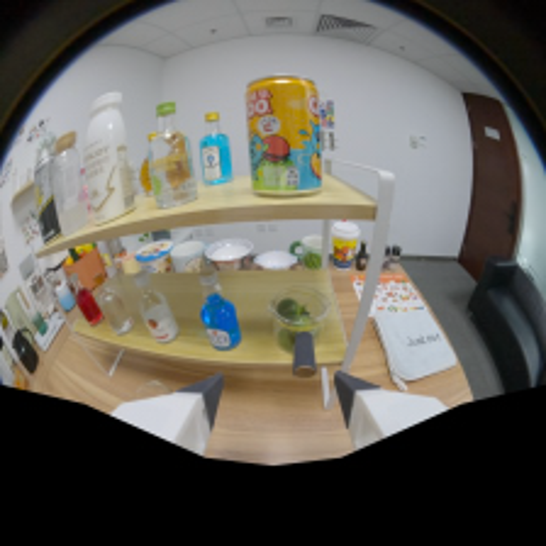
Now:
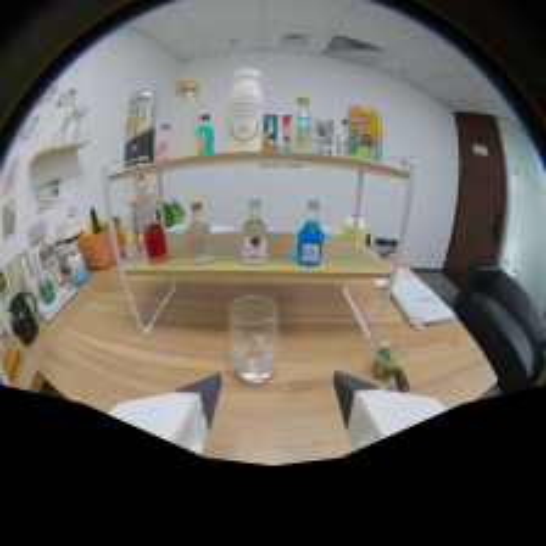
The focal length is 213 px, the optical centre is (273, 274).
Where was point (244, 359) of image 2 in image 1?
hidden
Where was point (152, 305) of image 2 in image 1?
hidden
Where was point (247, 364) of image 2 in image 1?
hidden
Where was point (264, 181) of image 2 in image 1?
hidden
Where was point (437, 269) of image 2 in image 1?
[453, 257]
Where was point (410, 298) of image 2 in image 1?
[401, 341]
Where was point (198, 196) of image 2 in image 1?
hidden
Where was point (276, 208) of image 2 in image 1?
hidden
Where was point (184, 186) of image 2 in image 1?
hidden
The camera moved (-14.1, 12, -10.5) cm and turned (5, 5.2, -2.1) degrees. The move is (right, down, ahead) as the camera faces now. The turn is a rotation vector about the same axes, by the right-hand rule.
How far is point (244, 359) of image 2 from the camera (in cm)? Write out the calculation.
Same point in image 1: hidden, so can't triangulate
Estimated depth ≈ 27.2 cm
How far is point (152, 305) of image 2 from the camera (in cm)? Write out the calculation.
Same point in image 1: hidden, so can't triangulate
Estimated depth ≈ 47.8 cm
